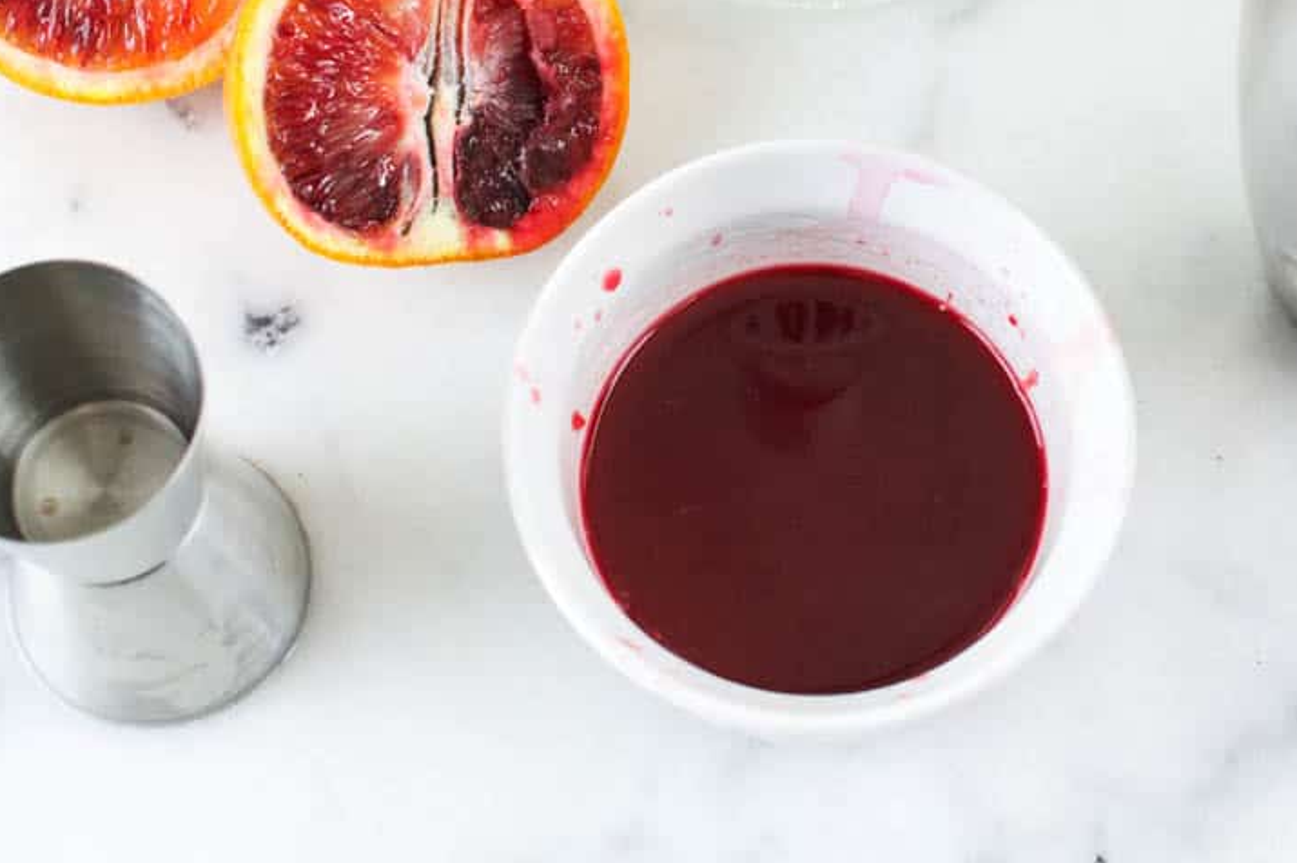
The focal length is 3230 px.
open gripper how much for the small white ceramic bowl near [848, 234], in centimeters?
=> ~9.8 centimetres
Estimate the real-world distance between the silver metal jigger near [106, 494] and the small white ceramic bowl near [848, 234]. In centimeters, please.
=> ~12.5 centimetres
